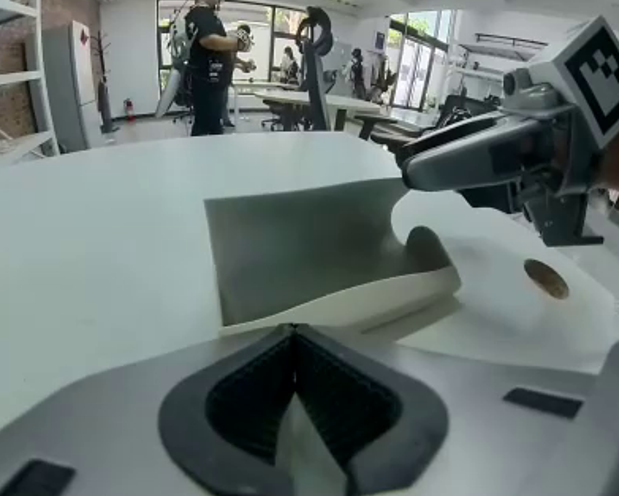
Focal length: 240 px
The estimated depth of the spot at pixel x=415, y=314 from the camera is 157 millimetres.
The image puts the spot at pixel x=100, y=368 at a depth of 97 millimetres.
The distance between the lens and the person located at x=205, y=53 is 1302 millimetres.
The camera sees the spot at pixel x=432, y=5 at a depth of 2687 millimetres.
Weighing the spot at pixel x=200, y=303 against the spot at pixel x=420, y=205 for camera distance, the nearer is the spot at pixel x=200, y=303.
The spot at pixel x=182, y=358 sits 78 millimetres from the camera.
